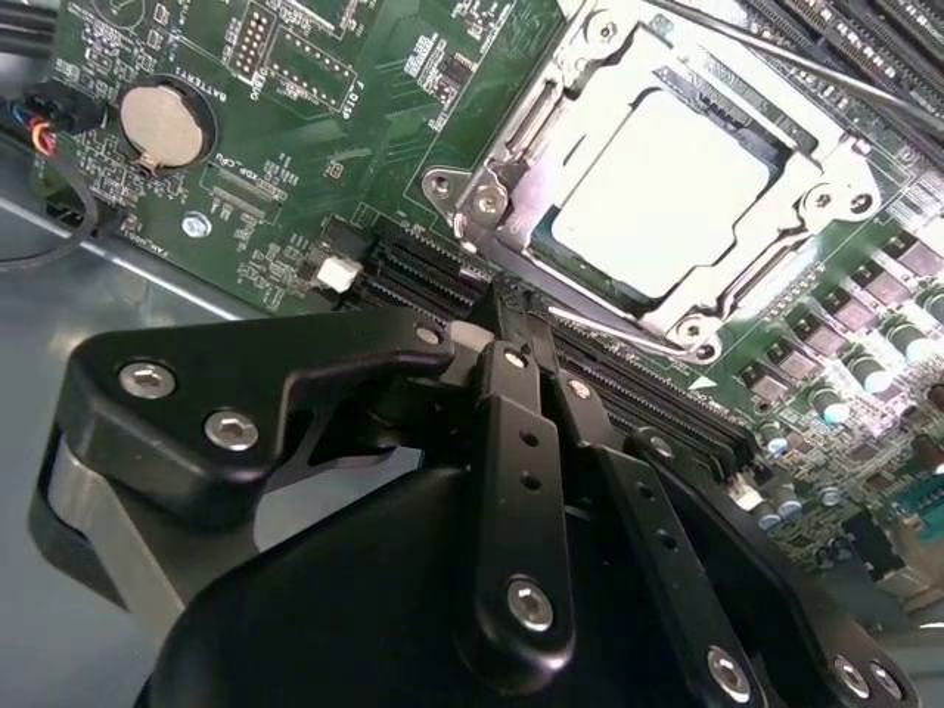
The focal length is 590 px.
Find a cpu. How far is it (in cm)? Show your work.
Pixel: (657, 193)
Opposite edges: (609, 274), (719, 127)
Size in the image = sqrt((719 - 609)^2 + (274 - 127)^2) = 184 px
Real size: about 4.4 cm
Distance from the camera = focal length * real size / size in the image = 590 * 4.4 / 184 = 14.1 cm
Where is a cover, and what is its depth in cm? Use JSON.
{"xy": [804, 193], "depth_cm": 14.4}
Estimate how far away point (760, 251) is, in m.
0.154
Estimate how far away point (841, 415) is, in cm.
17.9
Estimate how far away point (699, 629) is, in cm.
6.9
